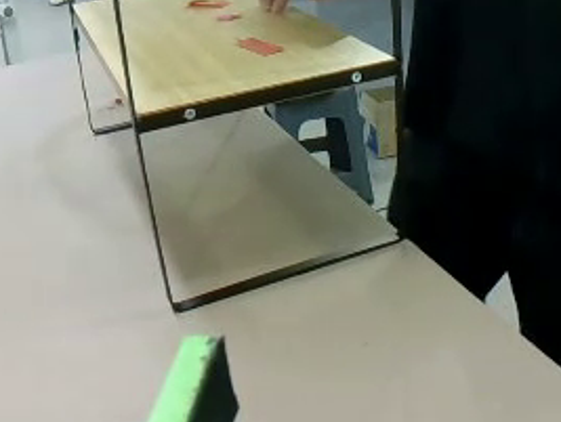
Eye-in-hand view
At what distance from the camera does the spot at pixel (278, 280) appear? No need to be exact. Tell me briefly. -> About 61 cm from the camera.
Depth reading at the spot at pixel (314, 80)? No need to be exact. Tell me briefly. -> Maybe 54 cm.
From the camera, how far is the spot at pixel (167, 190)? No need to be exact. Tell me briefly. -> Approximately 77 cm.
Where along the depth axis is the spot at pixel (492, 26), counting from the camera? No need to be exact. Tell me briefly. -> Depth: 68 cm.
